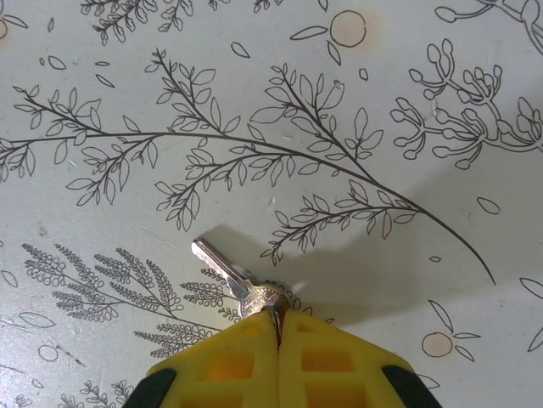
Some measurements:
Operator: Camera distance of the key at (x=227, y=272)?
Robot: The key at (x=227, y=272) appears at a camera distance of 9.4 cm.
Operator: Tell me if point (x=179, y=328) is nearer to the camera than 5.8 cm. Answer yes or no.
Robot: No.
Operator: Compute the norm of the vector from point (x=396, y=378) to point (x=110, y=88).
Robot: From point (x=396, y=378) to point (x=110, y=88) it is 9.6 cm.
